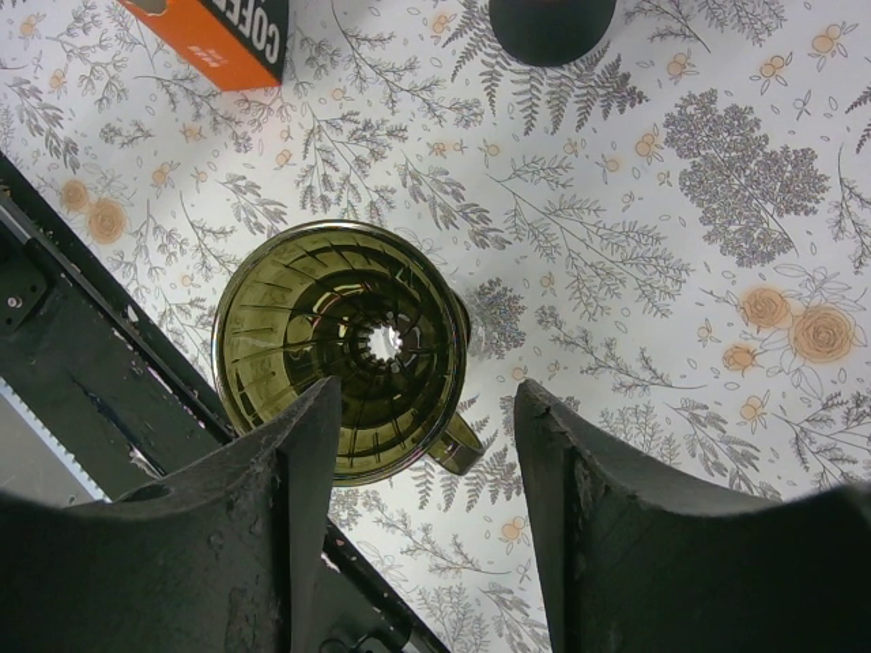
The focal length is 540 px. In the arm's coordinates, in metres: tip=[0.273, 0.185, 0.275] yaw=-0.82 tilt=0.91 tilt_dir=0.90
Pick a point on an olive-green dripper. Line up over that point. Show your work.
Olive-green dripper: at (324, 299)
Where the gripper would land: (453, 376)
Offset right in the picture ≈ -0.069 m
Offset up in the picture ≈ 0.033 m
Picture right, in the arm's axes = (cos(yaw), sin(yaw)) = (cos(-0.82), sin(-0.82)) = (0.682, -0.731)
Picture up, in the arm's axes = (-sin(yaw), cos(yaw)) = (0.731, 0.682)
Move = offset right × picture right + offset up × picture up = -0.069 × (0.682, -0.731) + 0.033 × (0.731, 0.682) = (-0.023, 0.073) m
New position = tip + move = (0.273, 0.185) + (-0.023, 0.073) = (0.250, 0.258) m
Distance to move = √((-0.023)² + 0.073²) = 0.077 m
Lined up before the move (within 0.02 m)? 0.077 ≥ 0.02, so no
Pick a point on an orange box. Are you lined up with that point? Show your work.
Orange box: at (232, 40)
Where the gripper would land: (453, 376)
Offset right in the picture ≈ -0.169 m
Offset up in the picture ≈ 0.216 m
Picture right, in the arm's axes = (cos(yaw), sin(yaw)) = (cos(-0.82), sin(-0.82)) = (0.682, -0.731)
Picture up, in the arm's axes = (-sin(yaw), cos(yaw)) = (0.731, 0.682)
Move = offset right × picture right + offset up × picture up = -0.169 × (0.682, -0.731) + 0.216 × (0.731, 0.682) = (0.043, 0.271) m
New position = tip + move = (0.273, 0.185) + (0.043, 0.271) = (0.316, 0.456) m
Distance to move = √(0.043² + 0.271²) = 0.274 m
Lined up (within 0.02 m)? 0.274 ≥ 0.02, so no
